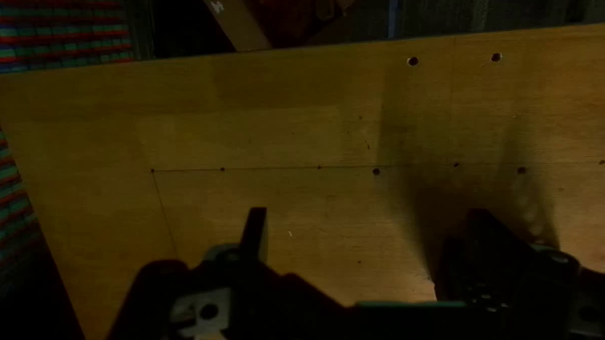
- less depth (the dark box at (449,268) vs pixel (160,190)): The dark box at (449,268).
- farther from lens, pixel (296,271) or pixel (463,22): Pixel (463,22).
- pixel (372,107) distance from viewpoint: 41.8 centimetres.
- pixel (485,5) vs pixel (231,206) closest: Pixel (231,206).
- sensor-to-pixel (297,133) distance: 44.6 centimetres.
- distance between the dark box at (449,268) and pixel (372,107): 21.6 centimetres.
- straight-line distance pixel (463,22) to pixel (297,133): 95.3 centimetres.
